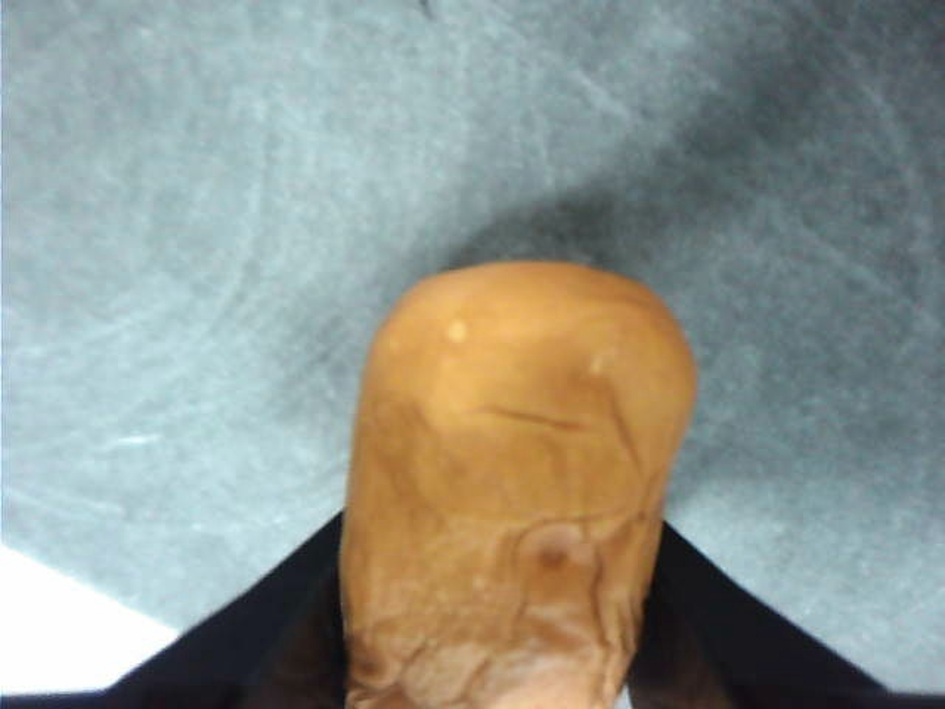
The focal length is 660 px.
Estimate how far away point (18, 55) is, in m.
0.11
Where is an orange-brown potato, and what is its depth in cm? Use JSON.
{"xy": [517, 460], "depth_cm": 7.7}
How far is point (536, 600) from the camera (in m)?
0.08
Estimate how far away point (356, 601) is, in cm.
8.6
